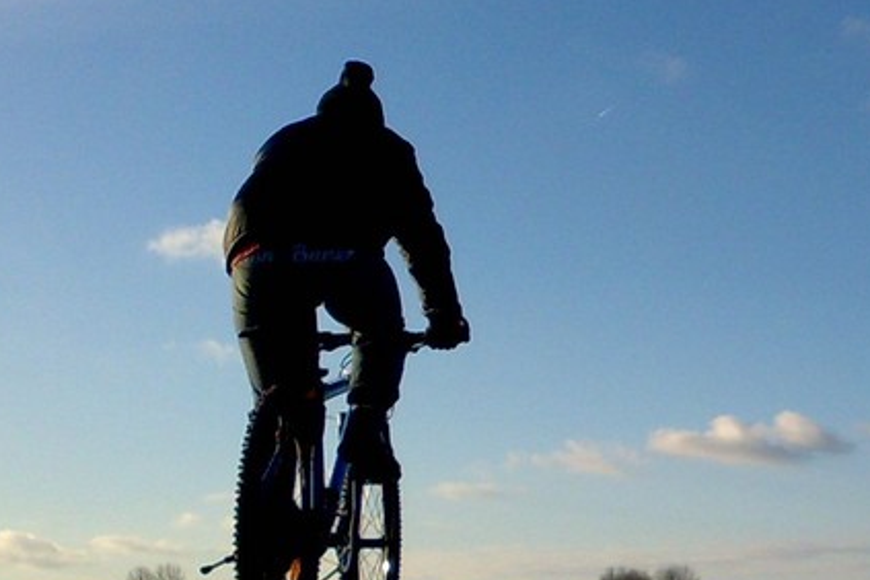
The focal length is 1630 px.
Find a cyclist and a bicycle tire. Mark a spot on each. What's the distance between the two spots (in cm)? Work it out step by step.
Cyclist: at (336, 264), depth ≈ 429.6 cm
Bicycle tire: at (272, 544), depth ≈ 432.6 cm
Gap in the image plane ≈ 75.8 cm
Depth gap = 432.6 - 429.6 = 3.0 cm
Distance = √(gap in the image plane² + depth gap²) = √(75.8² + 3.0²) = 75.9 cm
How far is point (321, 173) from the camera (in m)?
4.231
